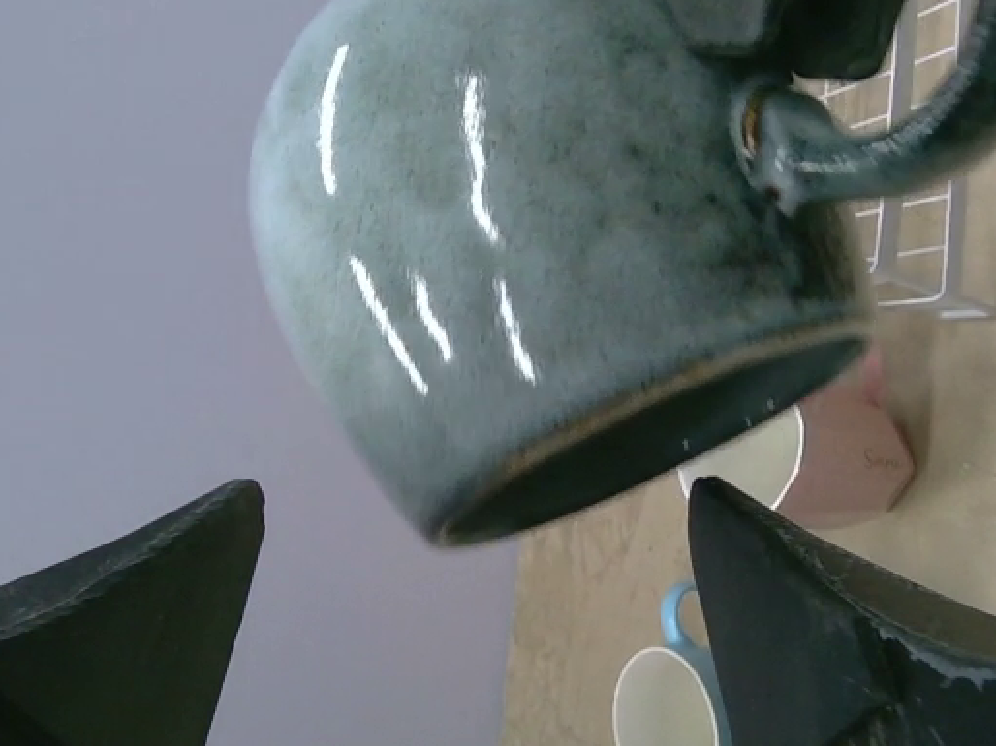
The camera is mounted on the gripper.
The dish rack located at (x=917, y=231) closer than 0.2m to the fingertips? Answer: no
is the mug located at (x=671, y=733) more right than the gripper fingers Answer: yes
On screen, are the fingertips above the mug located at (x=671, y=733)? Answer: Yes.
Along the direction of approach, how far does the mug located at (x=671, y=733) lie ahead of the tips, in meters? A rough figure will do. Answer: 0.05m forward.
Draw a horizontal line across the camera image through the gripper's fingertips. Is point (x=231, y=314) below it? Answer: No.
